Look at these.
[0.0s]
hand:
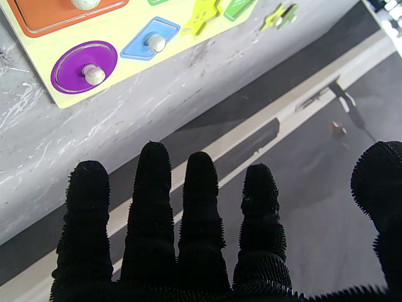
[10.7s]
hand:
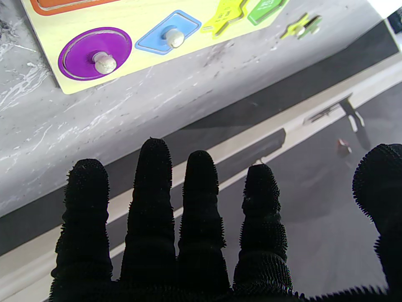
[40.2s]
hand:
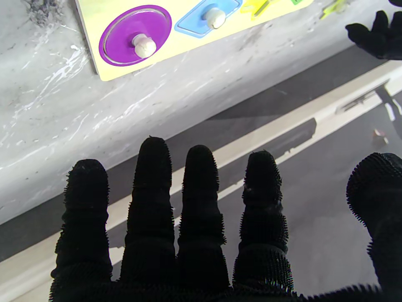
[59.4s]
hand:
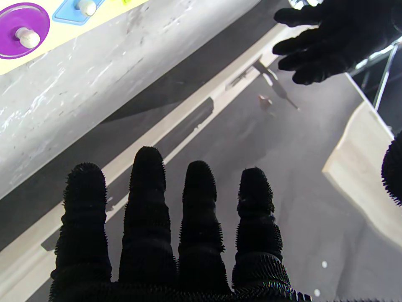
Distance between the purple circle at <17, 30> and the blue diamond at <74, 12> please 5.0 cm
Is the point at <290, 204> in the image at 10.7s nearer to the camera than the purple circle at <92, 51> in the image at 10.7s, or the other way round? the purple circle at <92, 51> in the image at 10.7s
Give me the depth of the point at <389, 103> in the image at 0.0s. 82.7 cm
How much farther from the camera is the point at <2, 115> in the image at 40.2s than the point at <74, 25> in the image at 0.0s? 2.1 cm
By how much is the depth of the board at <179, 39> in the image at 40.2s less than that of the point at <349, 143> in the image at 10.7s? 55.3 cm
